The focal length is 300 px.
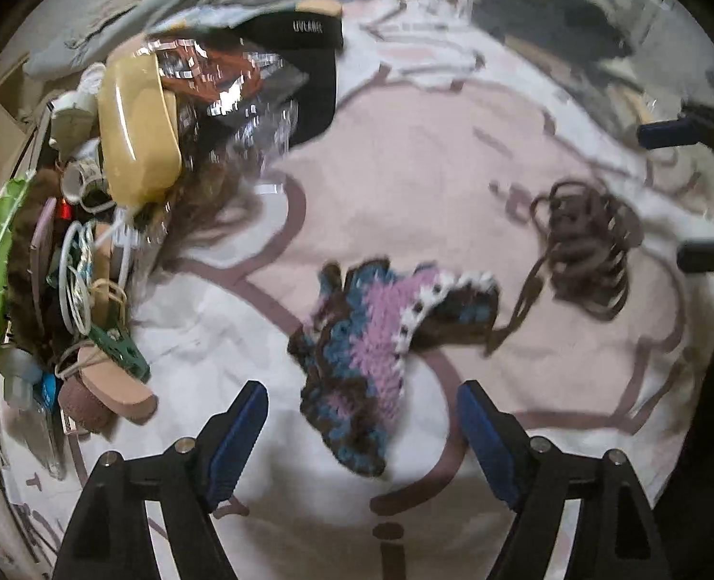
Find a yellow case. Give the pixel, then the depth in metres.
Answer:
(138, 128), 0.131 metres

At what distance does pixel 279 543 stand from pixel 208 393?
9.4 cm

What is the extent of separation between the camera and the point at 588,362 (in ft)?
0.42

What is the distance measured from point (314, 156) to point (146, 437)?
0.22m

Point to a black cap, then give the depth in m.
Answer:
(310,60), 0.197 m

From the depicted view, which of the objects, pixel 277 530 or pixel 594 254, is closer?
pixel 277 530

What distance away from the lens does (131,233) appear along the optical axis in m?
0.16

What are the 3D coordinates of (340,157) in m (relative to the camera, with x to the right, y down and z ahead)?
(-0.012, -0.093, 0.191)

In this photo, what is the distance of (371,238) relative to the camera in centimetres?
16.8

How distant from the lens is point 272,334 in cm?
15.4

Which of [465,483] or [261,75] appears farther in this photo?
[261,75]

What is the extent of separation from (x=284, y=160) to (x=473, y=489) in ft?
0.78

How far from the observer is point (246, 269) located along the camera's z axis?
16.8 centimetres

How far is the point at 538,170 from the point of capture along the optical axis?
0.18 meters

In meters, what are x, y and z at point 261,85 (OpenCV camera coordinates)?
(-0.070, -0.152, 0.171)

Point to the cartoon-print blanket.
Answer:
[410, 181]

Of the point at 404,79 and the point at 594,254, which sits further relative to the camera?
the point at 404,79

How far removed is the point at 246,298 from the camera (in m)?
0.16

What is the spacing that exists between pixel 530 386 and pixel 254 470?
152 mm

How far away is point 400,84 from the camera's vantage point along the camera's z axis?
8.61 inches

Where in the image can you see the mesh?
(588, 247)
